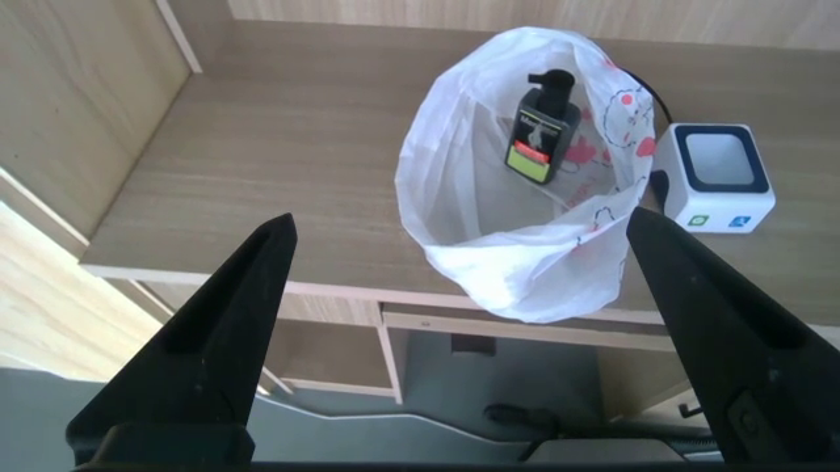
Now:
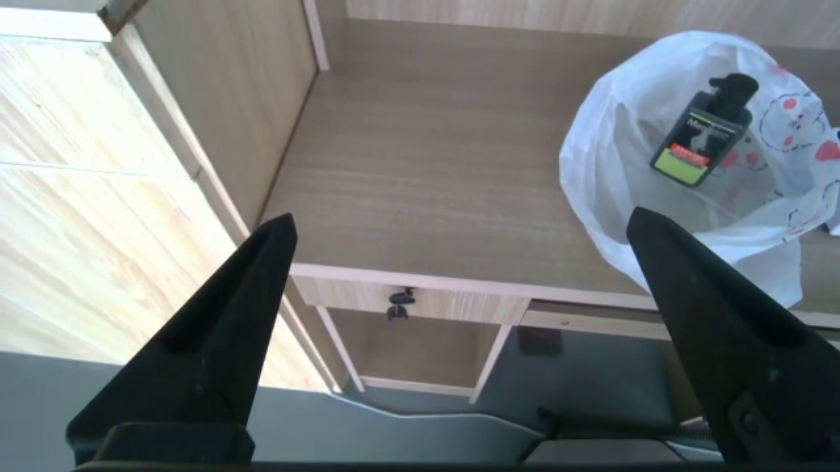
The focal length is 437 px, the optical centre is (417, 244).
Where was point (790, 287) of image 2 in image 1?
[607, 286]
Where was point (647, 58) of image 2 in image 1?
[487, 55]
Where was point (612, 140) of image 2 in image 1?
[468, 139]
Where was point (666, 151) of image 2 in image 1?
[512, 148]
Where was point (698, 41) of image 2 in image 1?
[536, 37]
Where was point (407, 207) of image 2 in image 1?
[248, 210]
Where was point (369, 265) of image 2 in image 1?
[196, 268]
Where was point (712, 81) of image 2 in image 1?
[531, 78]
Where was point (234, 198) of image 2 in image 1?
[51, 204]
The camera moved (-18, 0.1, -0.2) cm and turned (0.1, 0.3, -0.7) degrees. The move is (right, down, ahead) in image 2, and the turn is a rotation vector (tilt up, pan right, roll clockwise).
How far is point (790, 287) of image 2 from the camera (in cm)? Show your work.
Match in image 1: (607, 286)
Lens distortion: small
Without the rotation = (607, 286) rotated by (-0.1, -0.3, 0.7) degrees = (604, 289)
Shift in x = 604 - 790 = -186 px
Pixels from centre = 604 - 417 = 187 px
Depth = (focal length · move right - pixels from centre · move ahead) / shift = (437 · (-18) - 187 · (-0.2)) / (-186) = (-7866 - (-37.4)) / (-186) = -7828.6 / (-186) = 42.1 cm
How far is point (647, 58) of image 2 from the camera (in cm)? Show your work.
Match in image 1: (487, 55)
Lens distortion: small
Without the rotation = (487, 55) rotated by (-0.1, -0.3, 0.7) degrees = (487, 57)
Shift in x = 487 - 647 = -160 px
Pixels from centre = 487 - 417 = 70 px
Depth = (focal length · move right - pixels from centre · move ahead) / shift = (437 · (-18) - 70 · (-0.2)) / (-160) = (-7866 - (-14)) / (-160) = -7852 / (-160) = 49.1 cm
